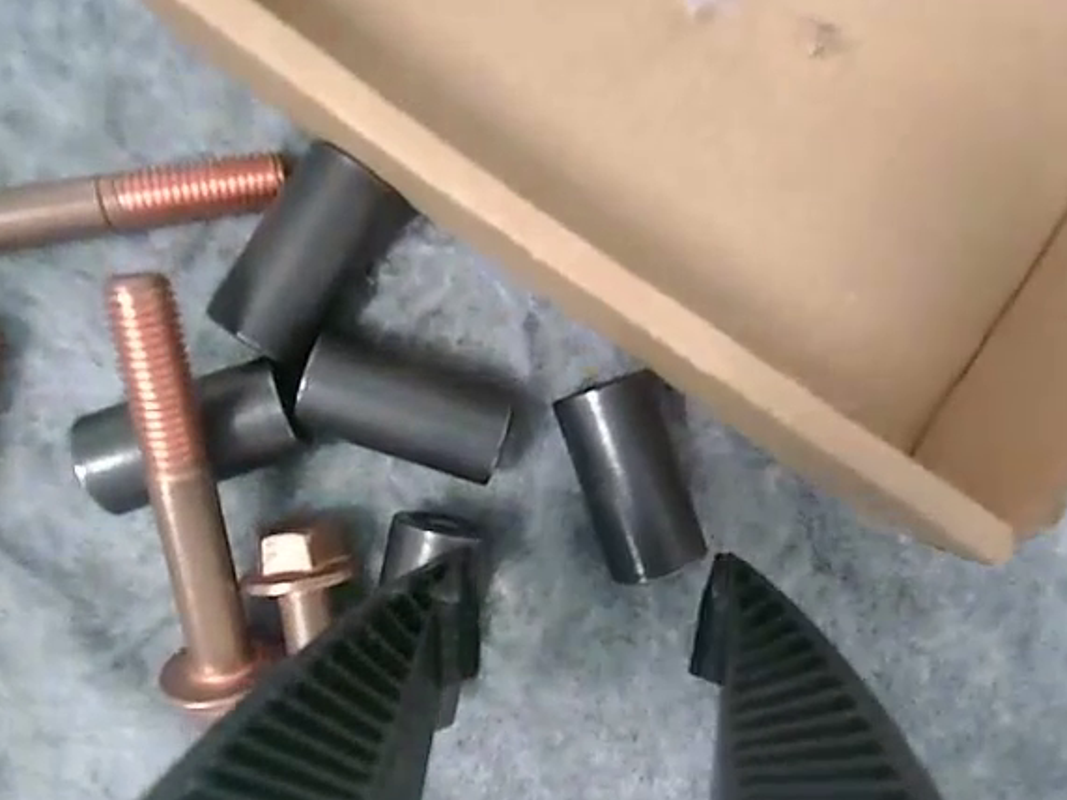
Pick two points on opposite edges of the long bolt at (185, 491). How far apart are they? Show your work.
Actual size ≈ 7.0 cm
Edge pixels: (156, 273), (215, 703)
Size in the image = √((215 - 156)² + (703 - 273)²) = 434 px
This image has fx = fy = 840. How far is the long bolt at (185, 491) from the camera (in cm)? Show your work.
Distance from the camera = focal length · actual size / size in the image = 840 · 7.0 / 434 = 13.5 cm
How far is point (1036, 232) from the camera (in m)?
0.170
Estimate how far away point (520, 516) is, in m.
0.161
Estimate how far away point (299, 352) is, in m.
0.146
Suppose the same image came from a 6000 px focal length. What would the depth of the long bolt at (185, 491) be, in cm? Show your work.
Distance from the camera = focal length · actual size / size in the image = 6000 · 7.0 / 434 = 96.8 cm
